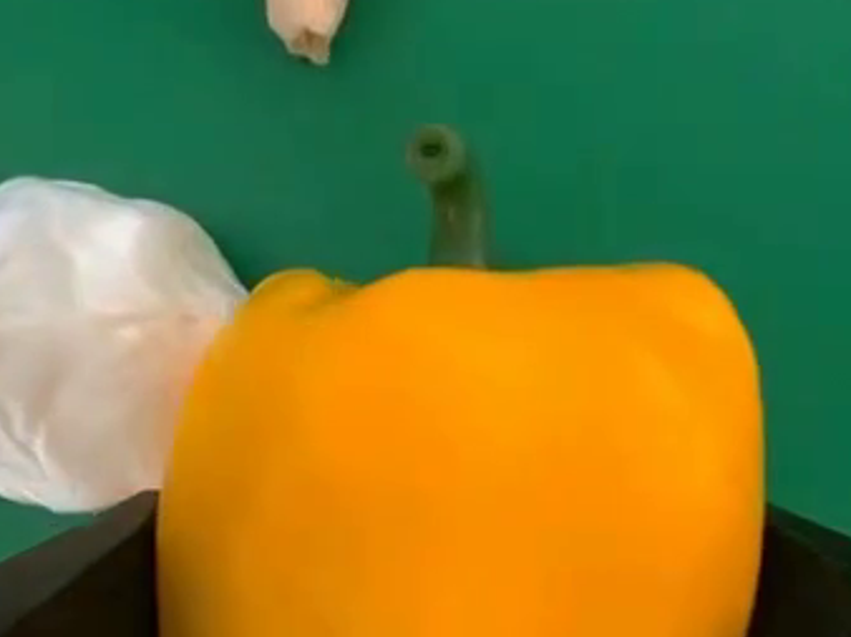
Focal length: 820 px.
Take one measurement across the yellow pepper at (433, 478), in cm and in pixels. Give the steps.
Physical size ≈ 6.4 cm
Edge pixels: (167, 478), (761, 478)
Size in pixels = 761 − 167 = 594 px
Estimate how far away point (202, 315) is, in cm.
12.4
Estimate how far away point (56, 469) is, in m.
0.120
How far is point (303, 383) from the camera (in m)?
0.084
